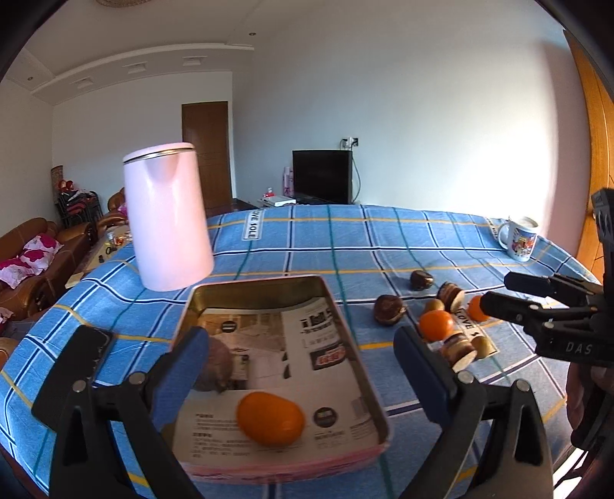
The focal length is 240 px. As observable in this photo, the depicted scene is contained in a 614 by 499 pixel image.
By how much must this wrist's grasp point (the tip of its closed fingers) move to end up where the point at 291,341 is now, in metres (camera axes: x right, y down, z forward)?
(-0.009, 0.046, 0.101)

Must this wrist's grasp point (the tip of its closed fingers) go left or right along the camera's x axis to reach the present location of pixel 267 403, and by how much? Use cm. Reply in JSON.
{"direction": "left", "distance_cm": 2.1}

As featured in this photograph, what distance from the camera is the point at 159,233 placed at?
0.289 metres

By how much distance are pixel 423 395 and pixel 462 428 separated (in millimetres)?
32

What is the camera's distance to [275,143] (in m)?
2.679

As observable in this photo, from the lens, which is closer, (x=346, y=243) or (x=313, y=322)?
(x=313, y=322)

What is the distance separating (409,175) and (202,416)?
1618 millimetres

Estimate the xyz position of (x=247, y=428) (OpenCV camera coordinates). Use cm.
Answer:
(-3.4, 10.6, 12.0)

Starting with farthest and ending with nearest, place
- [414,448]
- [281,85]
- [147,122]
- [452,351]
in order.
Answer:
[147,122], [281,85], [452,351], [414,448]

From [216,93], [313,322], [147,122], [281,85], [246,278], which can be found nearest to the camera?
[313,322]

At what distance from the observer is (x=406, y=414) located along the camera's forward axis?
148 millimetres

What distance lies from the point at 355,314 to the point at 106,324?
13.12 inches

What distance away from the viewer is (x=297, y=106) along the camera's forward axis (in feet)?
6.936

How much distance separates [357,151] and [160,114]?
11.550 ft

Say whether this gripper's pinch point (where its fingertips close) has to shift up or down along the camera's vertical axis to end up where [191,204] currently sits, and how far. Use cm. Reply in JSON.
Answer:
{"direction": "up", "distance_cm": 12.1}

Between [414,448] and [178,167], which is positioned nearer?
[414,448]

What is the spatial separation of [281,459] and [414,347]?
0.124m

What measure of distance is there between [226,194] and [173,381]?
15.081ft

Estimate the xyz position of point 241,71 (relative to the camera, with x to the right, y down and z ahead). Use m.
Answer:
(-0.991, -3.254, 2.914)

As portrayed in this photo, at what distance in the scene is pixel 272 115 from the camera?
2.558 metres

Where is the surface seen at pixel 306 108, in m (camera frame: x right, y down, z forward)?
(0.062, -1.562, 2.003)

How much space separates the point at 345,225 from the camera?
0.468 m

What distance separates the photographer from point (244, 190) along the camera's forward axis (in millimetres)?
3930

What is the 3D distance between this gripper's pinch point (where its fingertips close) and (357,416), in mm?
98

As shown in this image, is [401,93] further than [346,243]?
Yes

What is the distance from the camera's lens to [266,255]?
0.416 metres

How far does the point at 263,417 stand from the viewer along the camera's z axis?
0.122m
